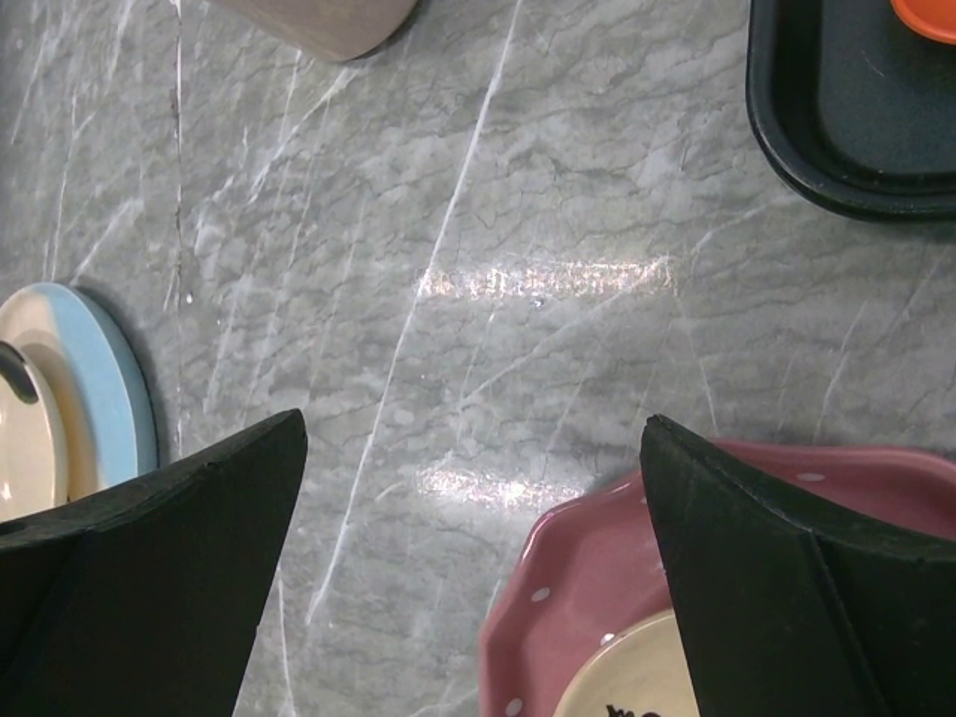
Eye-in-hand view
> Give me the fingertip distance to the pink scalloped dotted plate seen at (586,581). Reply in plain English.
7.8 centimetres from the fingertips.
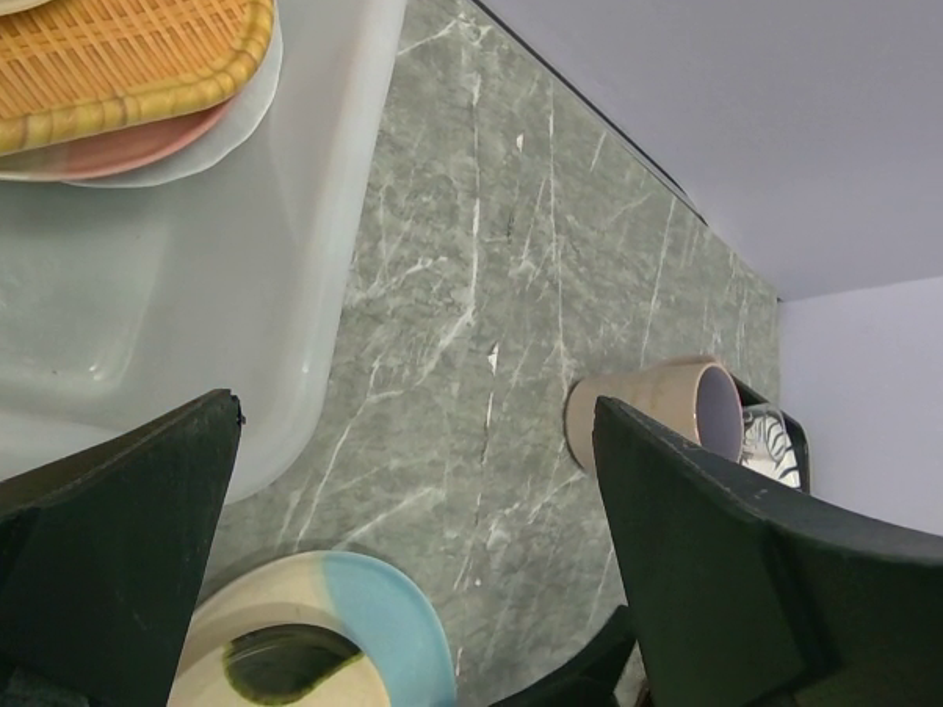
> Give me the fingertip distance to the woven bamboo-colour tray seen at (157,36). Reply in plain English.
19.6 centimetres from the fingertips.
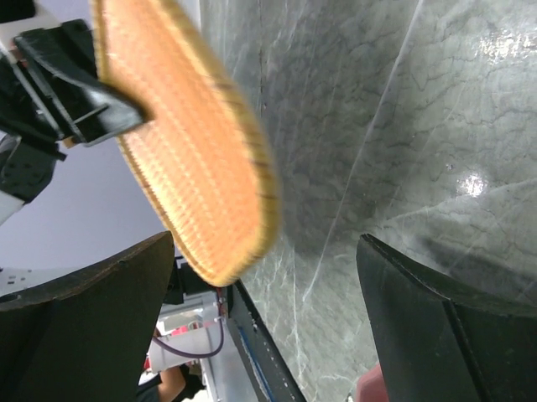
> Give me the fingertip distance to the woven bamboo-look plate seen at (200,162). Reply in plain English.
8.9 centimetres from the fingertips.
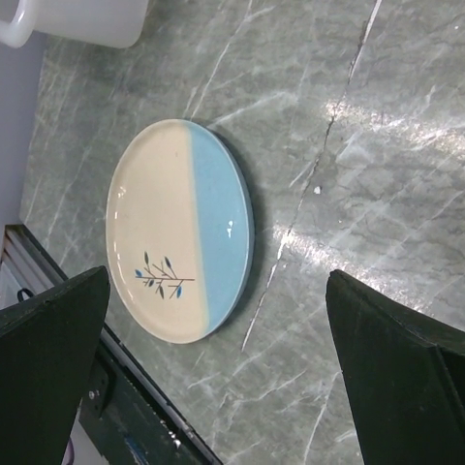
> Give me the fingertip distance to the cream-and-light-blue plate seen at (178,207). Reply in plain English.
21.3 centimetres from the fingertips.
